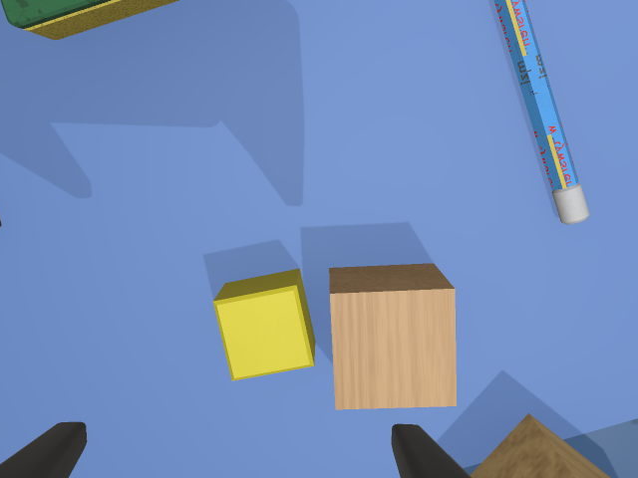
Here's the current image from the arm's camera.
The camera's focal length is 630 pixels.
**How far back from the lens is point (508,165)?**
approximately 23.1 cm

**How far is the pencil at (542,111) from me, looking through this camera?**
approximately 21.9 cm

**Say the depth of the block at (265,325).**
approximately 21.2 cm

**Please report the distance between the lens and point (368,313).**
approximately 20.0 cm

**what depth is point (571,159) at**
approximately 22.5 cm

**What's the camera's distance to point (159,476)?**
approximately 25.3 cm

**Distance, the pencil at (542,111) to the block at (265,325)?**
approximately 12.0 cm

